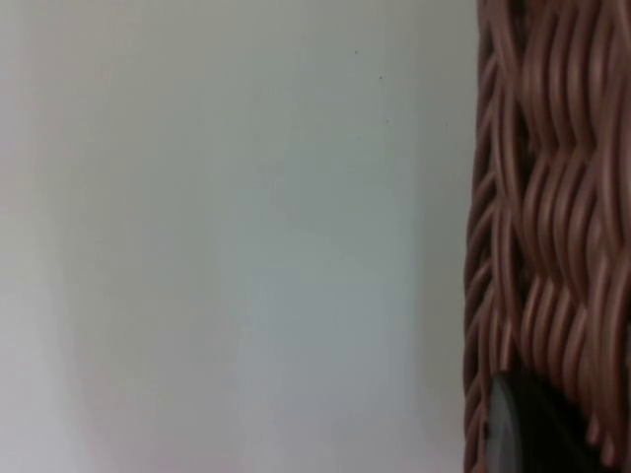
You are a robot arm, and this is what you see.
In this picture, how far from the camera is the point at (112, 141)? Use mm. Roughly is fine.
230 mm

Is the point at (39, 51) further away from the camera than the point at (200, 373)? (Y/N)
N

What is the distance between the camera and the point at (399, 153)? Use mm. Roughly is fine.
282 mm

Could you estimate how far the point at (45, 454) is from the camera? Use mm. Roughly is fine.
238 mm

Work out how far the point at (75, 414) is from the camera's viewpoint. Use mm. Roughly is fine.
240 mm

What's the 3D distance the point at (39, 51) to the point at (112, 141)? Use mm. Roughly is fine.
38 mm

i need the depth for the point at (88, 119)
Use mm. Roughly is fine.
225 mm

